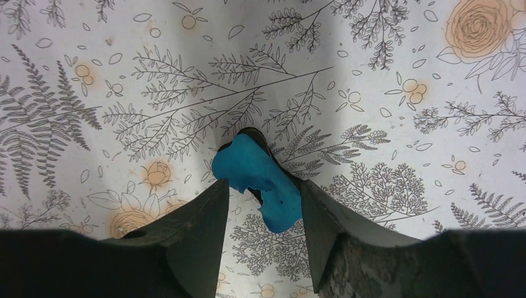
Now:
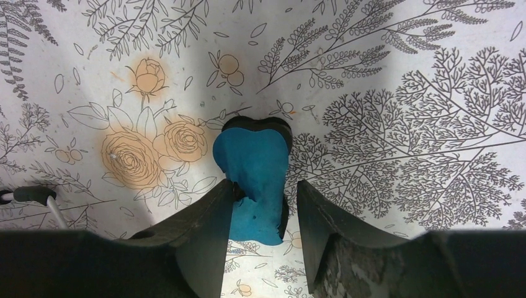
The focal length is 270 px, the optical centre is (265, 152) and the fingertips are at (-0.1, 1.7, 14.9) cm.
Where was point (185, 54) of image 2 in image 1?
[187, 160]
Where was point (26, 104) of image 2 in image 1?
[52, 190]
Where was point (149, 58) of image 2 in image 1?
[159, 161]
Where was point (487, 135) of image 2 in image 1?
[388, 213]
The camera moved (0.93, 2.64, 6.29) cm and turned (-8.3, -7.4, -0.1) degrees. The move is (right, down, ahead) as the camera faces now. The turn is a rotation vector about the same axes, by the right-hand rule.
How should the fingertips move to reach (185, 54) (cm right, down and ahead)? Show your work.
Same point in image 1: (187, 160)
Lens distortion: small
With the camera's turn undone = (187, 160) rotated by (8.3, 7.4, 0.1) degrees = (223, 121)
Disparity in y = 121 - 54 = 67 px
Pixels from centre = 121 - 152 = -31 px
Depth = (focal length × move down - pixels from centre × move ahead) / disparity = (270 × 2.64 - (-31) × 6.29) / 67 = (712.8 - (-194.99)) / 67 = 907.79 / 67 = 13.5 cm
Right of the camera = (x - centre x) × depth / focal length = (185 - 265) × 13.5 / 270 = -4.0 cm
Down from the camera = (y - centre y) × depth / focal length = (54 - 152) × 13.5 / 270 = -4.9 cm
Offset = (right, down, depth) - fingertips = (-4.0, -4.9, 13.5) - (-0.1, 1.7, 14.9) = (-3.9, -6.6, -1.4) cm
Would the fingertips close on that exact spot? no
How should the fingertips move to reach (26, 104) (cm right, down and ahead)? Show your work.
Same point in image 1: (52, 190)
Lens distortion: small
With the camera's turn undone = (52, 190) rotated by (8.3, 7.4, 0.1) degrees = (105, 149)
Disparity in x = 105 - 26 = 79 px
Pixels from centre = 105 - 265 = -160 px
Depth = (focal length × move right - pixels from centre × move ahead) / disparity = (270 × 0.93 - (-160) × 6.29) / 79 = (251.1 - (-1006.4)) / 79 = 1257.5 / 79 = 15.9 cm
Right of the camera = (x - centre x) × depth / focal length = (26 - 265) × 15.9 / 270 = -14.1 cm
Down from the camera = (y - centre y) × depth / focal length = (104 - 152) × 15.9 / 270 = -2.8 cm
Offset = (right, down, depth) - fingertips = (-14.1, -2.8, 15.9) - (-0.1, 1.7, 14.9) = (-14.0, -4.5, 1.0) cm
Would the fingertips close on that exact spot? no
